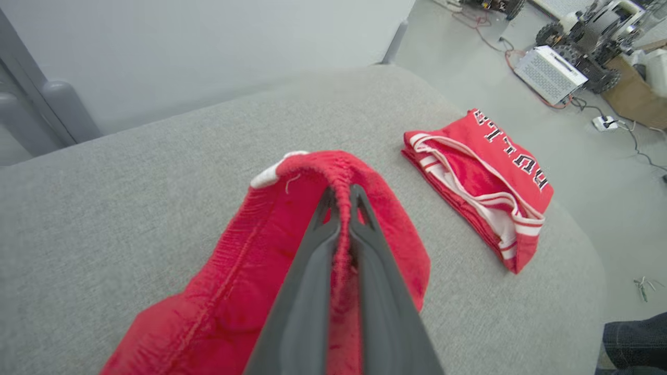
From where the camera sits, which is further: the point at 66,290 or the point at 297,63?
the point at 297,63

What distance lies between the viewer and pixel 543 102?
147.9 centimetres

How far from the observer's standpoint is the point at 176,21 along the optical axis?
42.1 cm

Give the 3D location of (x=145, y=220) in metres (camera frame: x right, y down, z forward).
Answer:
(-0.143, 0.031, 0.189)

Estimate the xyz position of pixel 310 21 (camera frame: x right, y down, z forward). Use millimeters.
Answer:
(-54, -385, 609)

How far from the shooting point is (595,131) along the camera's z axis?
58.37 inches

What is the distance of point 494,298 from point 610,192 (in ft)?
5.081

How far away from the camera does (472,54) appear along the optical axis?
1.552m

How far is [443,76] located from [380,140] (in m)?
1.216

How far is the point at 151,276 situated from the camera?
0.556 ft

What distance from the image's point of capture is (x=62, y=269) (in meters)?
0.158

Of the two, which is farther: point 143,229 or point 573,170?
point 573,170

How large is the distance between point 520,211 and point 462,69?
1434 mm

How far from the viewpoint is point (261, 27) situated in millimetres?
537

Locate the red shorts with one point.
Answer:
(250, 271)

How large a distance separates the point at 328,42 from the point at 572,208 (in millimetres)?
1201

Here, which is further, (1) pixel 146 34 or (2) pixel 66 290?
(1) pixel 146 34

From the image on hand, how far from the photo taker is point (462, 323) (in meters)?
0.219
